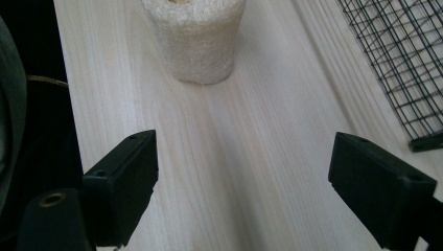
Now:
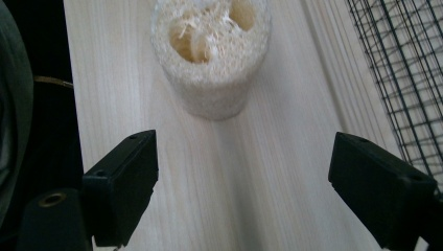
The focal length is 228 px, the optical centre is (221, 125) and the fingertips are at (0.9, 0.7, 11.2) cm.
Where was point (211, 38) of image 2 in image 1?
out of view
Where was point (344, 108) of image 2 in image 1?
[330, 65]
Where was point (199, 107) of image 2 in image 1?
[188, 67]
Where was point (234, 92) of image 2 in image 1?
[221, 43]
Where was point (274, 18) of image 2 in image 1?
out of view
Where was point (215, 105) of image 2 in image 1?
[204, 61]
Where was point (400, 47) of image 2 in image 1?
[382, 15]
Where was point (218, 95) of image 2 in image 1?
[205, 45]
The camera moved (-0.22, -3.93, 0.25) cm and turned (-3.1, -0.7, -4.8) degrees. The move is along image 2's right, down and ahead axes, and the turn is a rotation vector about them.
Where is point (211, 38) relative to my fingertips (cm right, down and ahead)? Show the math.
Match in image 1: out of view, so can't triangulate
Depth ≈ 11.1 cm
Right of the camera = (x - centre x) · depth / focal length = (211 - 221) · 11.1 / 228 = -0.5 cm
Down from the camera = (y - centre y) · depth / focal length = (38 - 125) · 11.1 / 228 = -4.2 cm
Offset = (right, down, depth) - fingertips = (-0.5, -4.2, 11.1) - (0.9, 0.7, 11.2) = (-1.4, -4.9, -0.1) cm
Between the fingers? no
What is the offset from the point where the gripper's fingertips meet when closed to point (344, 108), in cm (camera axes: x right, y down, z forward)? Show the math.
Match in image 1: (330, 65)
Lens distortion: small
Corrected for the turn = (330, 65) rotated by (3.1, 0.7, 4.8) degrees = (340, 61)
Shift in y = 61 - 108 = -47 px
Pixels from centre = 61 - 125 = -64 px
Depth = (focal length · move down - pixels from centre · move ahead) / shift = (228 · (-3.93) - (-64) · 0.25) / (-47) = (-896.04 - (-16)) / (-47) = -880.04 / (-47) = 18.7 cm
Right of the camera = (x - centre x) · depth / focal length = (344 - 221) · 18.7 / 228 = 10.1 cm
Down from the camera = (y - centre y) · depth / focal length = (108 - 125) · 18.7 / 228 = -1.4 cm
Offset = (right, down, depth) - fingertips = (10.1, -1.4, 18.7) - (0.9, 0.7, 11.2) = (9.2, -2.1, 7.5) cm
Between the fingers? no
